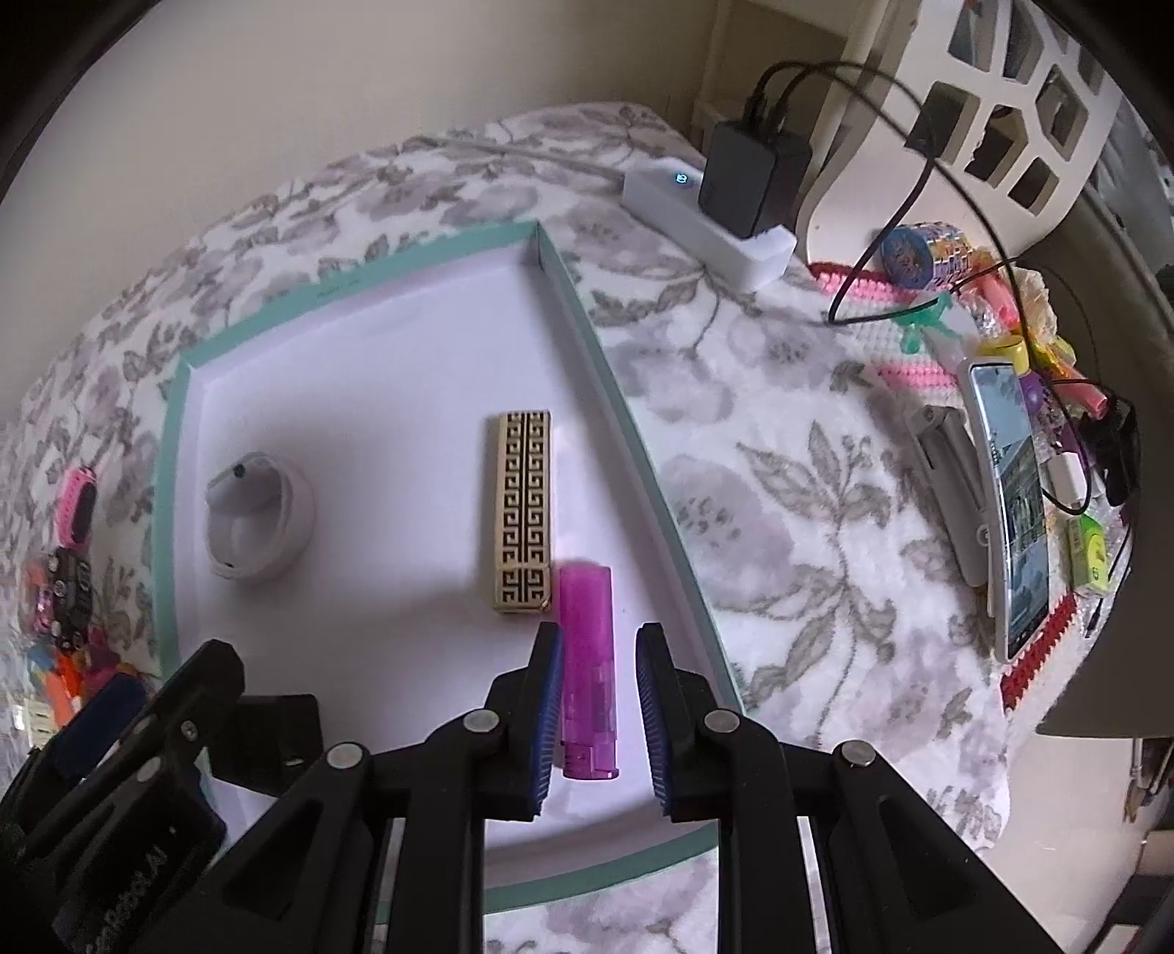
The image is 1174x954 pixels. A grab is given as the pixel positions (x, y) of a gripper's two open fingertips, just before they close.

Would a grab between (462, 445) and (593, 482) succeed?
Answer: Yes

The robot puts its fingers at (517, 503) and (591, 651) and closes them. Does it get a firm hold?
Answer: No

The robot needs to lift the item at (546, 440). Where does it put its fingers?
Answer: [[473, 530], [583, 528]]

